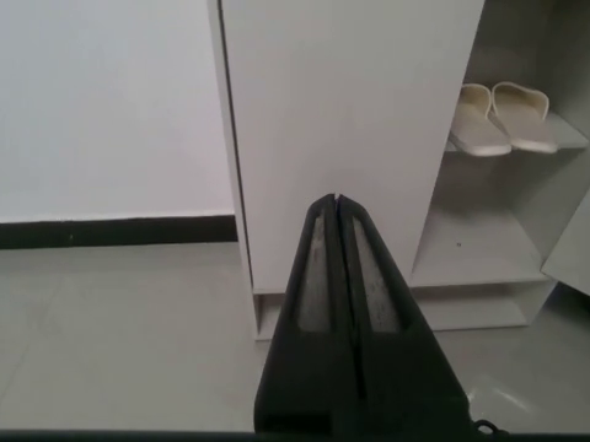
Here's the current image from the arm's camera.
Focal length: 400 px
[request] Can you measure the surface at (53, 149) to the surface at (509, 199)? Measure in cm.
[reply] 90.3 cm
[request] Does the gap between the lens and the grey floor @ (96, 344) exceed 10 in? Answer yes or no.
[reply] Yes
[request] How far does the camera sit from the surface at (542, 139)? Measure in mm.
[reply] 557 mm
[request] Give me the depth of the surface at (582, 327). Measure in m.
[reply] 0.800 m
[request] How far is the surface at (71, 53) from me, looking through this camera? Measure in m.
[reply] 0.676 m
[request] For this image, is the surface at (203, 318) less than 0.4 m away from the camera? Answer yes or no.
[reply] No
